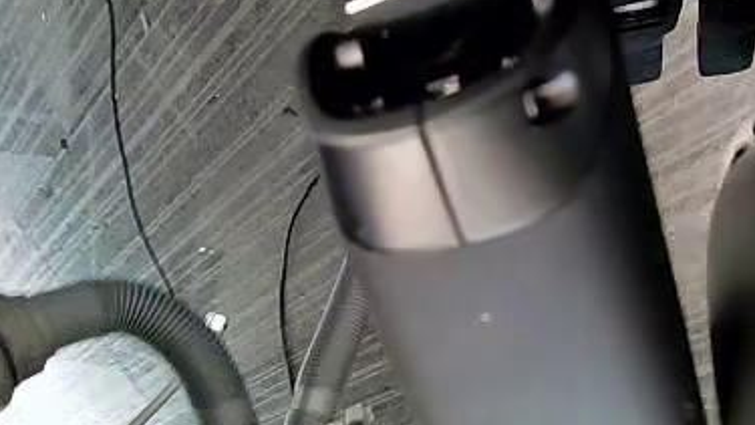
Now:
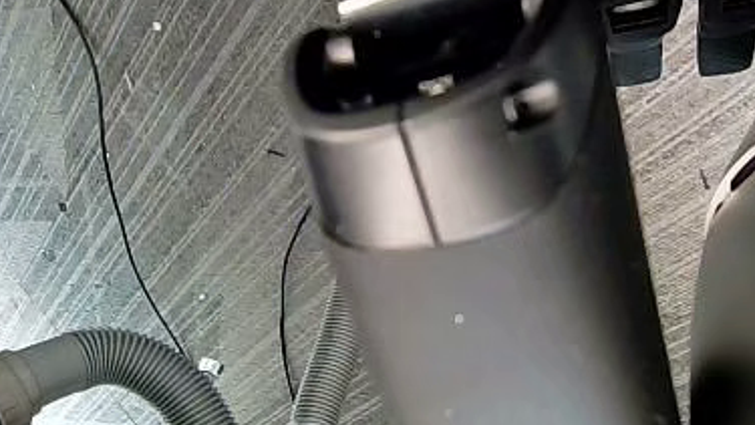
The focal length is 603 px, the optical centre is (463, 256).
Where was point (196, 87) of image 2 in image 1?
[214, 35]
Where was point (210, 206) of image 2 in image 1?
[219, 158]
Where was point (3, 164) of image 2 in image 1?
[4, 92]
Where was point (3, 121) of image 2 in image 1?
[7, 48]
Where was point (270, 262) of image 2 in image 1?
[276, 222]
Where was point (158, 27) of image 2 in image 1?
out of view
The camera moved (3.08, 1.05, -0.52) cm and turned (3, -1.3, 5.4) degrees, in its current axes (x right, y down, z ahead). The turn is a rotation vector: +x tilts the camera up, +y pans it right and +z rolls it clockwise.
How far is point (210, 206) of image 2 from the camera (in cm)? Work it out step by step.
Match in image 1: (219, 158)
Lens distortion: small
Without the rotation = (219, 158) rotated by (-3, 1.3, -5.4) degrees = (230, 213)
Shift in x = 230 - 210 = 20 px
Pixels from centre = 230 - 463 = -233 px
Depth = (focal length × move right - pixels from centre × move ahead) / shift = (603 × 3.08 - (-233) × (-0.52)) / 20 = (1857.24 - 121.16) / 20 = 1736.08 / 20 = 86.8 cm
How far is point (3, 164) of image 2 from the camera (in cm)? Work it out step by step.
Match in image 1: (4, 92)
Lens distortion: small
Without the rotation = (4, 92) rotated by (-3, 1.3, -5.4) degrees = (19, 170)
Shift in x = 19 - 3 = 16 px
Pixels from centre = 19 - 463 = -444 px
Depth = (focal length × move right - pixels from centre × move ahead) / shift = (603 × 3.08 - (-444) × (-0.52)) / 16 = (1857.24 - 230.88) / 16 = 1626.36 / 16 = 101.6 cm
